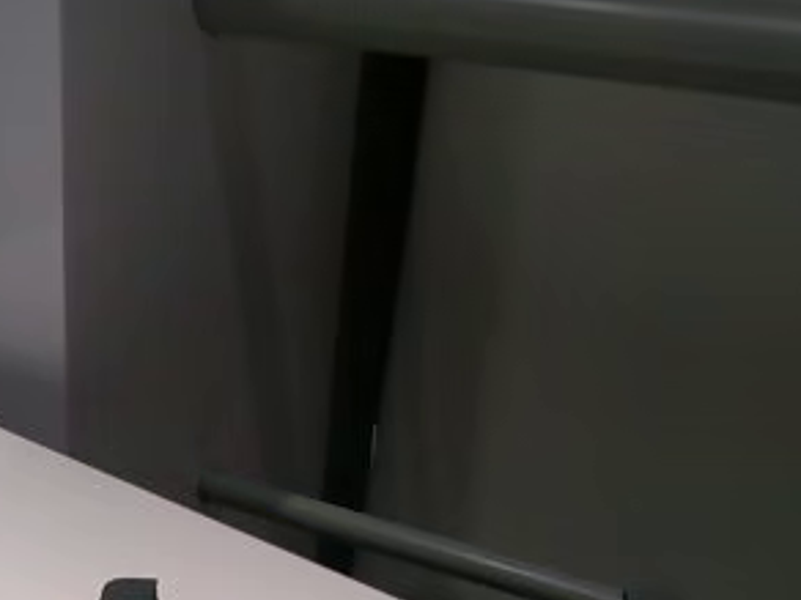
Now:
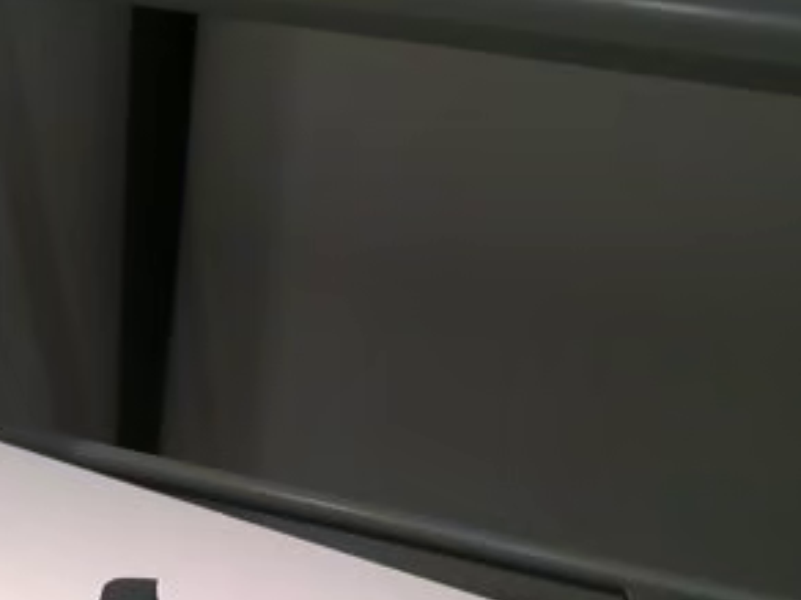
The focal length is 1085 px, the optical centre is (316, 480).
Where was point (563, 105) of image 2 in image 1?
out of view
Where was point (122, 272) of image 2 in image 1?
[334, 319]
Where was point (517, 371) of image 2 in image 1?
[759, 444]
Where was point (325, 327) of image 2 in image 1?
[546, 386]
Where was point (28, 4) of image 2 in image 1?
[260, 50]
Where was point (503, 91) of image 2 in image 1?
[763, 140]
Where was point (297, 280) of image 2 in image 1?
[519, 336]
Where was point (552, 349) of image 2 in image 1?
out of view
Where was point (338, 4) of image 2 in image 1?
[594, 52]
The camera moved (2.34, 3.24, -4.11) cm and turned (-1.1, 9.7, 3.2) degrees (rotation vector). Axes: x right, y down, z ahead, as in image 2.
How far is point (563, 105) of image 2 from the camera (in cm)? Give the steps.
In image 1: out of view, so can't triangulate
Estimated depth ~ 79.3 cm
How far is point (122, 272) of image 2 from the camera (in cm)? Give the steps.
In image 1: (334, 319)
Lens distortion: small
With the camera's turn undone = (334, 319) rotated by (1.1, -9.7, -3.2) degrees = (139, 300)
Shift in y = 300 - 272 = 28 px
Pixels from centre = 300 - 480 = -180 px
Depth = (focal length * move down - pixels from centre * move ahead) / shift = (1085 * 3.24 - (-180) * (-4.11)) / 28 = (3515.4 - 739.8) / 28 = 2775.6 / 28 = 99.1 cm
